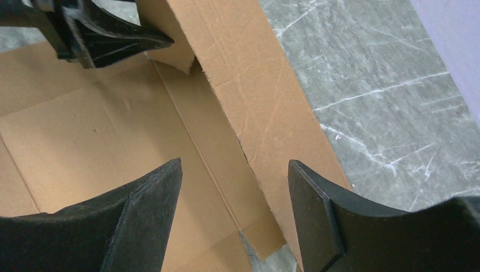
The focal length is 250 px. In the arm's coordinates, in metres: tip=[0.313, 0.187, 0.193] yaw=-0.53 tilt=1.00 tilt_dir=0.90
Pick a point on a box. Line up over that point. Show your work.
Box: at (99, 124)
Where the gripper would land: (212, 164)
Offset right in the picture: about -0.141 m
Offset up in the picture: about 0.049 m
Picture right, in the arm's axes = (cos(yaw), sin(yaw)) = (cos(-0.53), sin(-0.53)) = (0.863, -0.506)
Picture up, in the arm's axes = (-sin(yaw), cos(yaw)) = (0.506, 0.863)
Move = offset right * picture right + offset up * picture up = -0.141 * (0.863, -0.506) + 0.049 * (0.506, 0.863) = (-0.097, 0.114) m
New position = tip + move = (0.313, 0.187) + (-0.097, 0.114) = (0.216, 0.301) m
Length of the move = sqrt((-0.097)^2 + 0.114^2) = 0.150 m
Lined up before the move (within 0.02 m)? 0.150 >= 0.02, so no
